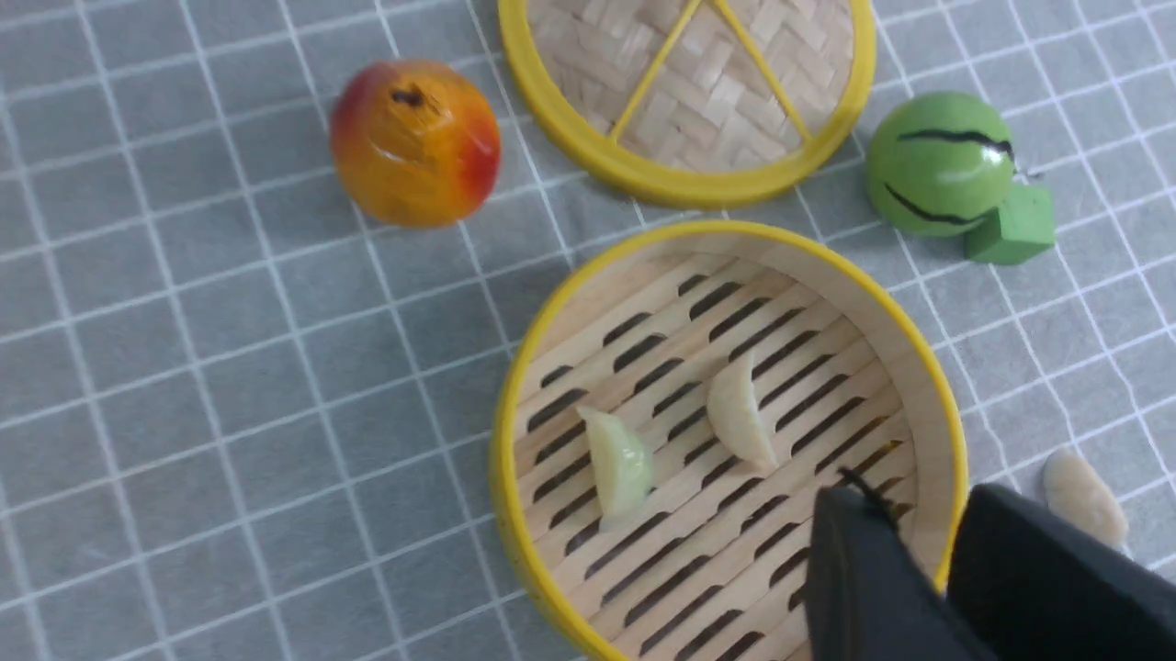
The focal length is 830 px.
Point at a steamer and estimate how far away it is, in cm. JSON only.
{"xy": [503, 441], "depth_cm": 34.6}
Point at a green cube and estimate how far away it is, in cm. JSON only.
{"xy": [1012, 225], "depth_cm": 44.8}
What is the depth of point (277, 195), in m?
0.414
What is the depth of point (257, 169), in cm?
41.5
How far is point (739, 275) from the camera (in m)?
0.422
